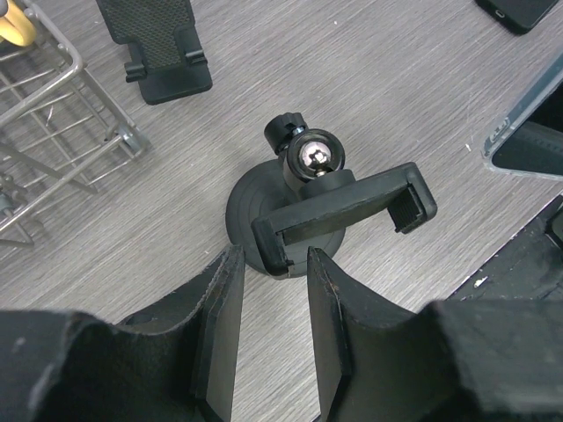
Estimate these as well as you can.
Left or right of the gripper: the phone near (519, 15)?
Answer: right
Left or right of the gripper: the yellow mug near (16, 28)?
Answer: left
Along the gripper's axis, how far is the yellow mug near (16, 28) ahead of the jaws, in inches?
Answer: 8.3
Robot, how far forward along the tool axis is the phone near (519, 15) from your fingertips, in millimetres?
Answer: 325
